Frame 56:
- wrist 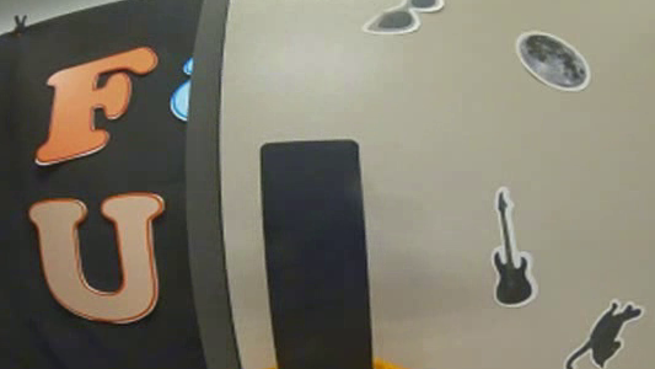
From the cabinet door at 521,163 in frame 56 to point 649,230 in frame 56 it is 0.098 m.
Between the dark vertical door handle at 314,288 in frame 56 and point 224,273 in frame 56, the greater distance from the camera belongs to point 224,273 in frame 56.
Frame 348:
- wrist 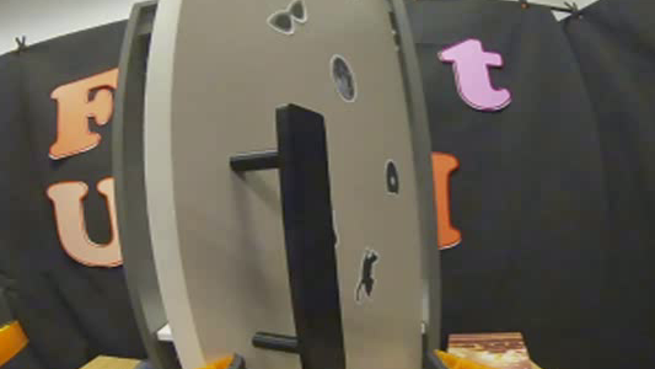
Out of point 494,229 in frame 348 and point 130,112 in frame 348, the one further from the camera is point 494,229 in frame 348.
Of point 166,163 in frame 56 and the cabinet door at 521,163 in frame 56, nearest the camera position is the cabinet door at 521,163 in frame 56.
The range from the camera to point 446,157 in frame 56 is 0.171 m.
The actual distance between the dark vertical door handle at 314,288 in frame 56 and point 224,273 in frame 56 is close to 0.053 m.
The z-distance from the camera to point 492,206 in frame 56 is 0.167 m.
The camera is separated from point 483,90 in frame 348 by 1.230 m.
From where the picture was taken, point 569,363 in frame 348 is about 1.103 m away.
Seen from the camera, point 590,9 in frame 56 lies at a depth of 0.201 m.
